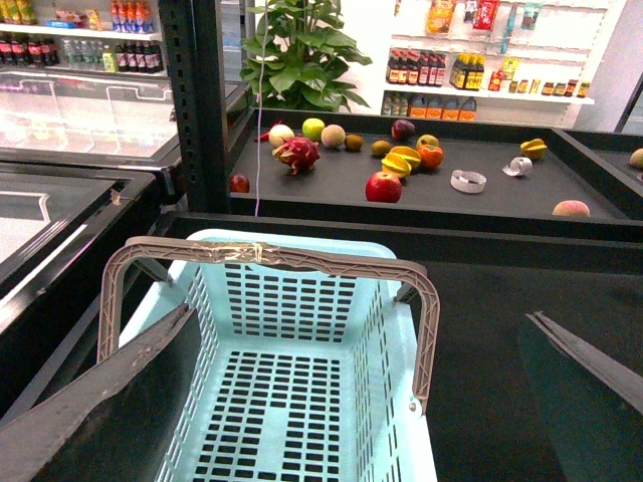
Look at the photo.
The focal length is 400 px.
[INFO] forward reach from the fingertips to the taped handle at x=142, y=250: 21.0 centimetres.
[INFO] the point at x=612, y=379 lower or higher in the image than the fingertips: Lower.
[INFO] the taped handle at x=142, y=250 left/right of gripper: Left.
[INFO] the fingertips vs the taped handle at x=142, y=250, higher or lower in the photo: Lower.
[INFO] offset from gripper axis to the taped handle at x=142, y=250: Left: 15.8 centimetres, down: 10.0 centimetres.
